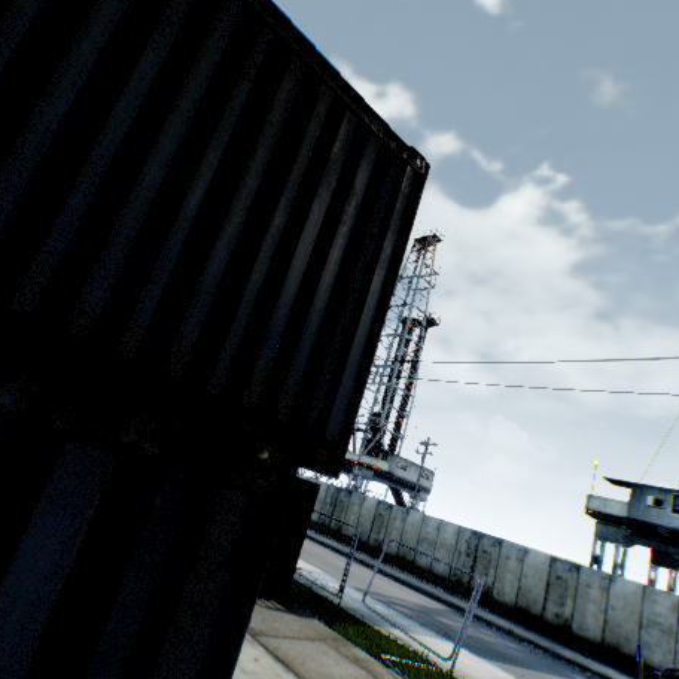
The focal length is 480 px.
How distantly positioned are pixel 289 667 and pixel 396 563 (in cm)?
2228

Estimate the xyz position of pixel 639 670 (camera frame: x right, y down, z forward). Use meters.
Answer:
(5.14, 5.72, 8.60)

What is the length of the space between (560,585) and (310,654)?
17930 millimetres

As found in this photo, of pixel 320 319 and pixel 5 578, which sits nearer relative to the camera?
pixel 5 578

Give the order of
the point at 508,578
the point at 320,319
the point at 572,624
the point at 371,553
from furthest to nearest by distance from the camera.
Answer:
the point at 371,553
the point at 508,578
the point at 572,624
the point at 320,319

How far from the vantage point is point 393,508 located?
30.2 m

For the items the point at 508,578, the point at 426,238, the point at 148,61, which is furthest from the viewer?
the point at 426,238

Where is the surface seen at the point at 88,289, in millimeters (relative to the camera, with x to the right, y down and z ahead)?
(-1410, -281, 2564)

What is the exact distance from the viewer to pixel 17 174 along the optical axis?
2.35m

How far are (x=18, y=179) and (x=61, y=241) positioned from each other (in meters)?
0.36

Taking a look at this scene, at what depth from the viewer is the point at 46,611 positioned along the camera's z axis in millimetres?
1167

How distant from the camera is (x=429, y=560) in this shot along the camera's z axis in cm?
2709

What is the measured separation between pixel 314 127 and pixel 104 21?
1.57 m

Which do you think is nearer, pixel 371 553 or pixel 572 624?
pixel 572 624

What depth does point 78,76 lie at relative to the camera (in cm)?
256

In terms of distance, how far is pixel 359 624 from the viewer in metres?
12.4

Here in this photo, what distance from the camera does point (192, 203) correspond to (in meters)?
3.01

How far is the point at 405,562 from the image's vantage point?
28037 mm

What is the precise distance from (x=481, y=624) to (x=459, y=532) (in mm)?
6580

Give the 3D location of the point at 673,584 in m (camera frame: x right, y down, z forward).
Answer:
(21.27, 15.71, 32.19)

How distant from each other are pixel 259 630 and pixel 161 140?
9.34 meters

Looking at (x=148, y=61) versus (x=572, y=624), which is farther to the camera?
(x=572, y=624)

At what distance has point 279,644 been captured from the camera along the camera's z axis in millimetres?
8795
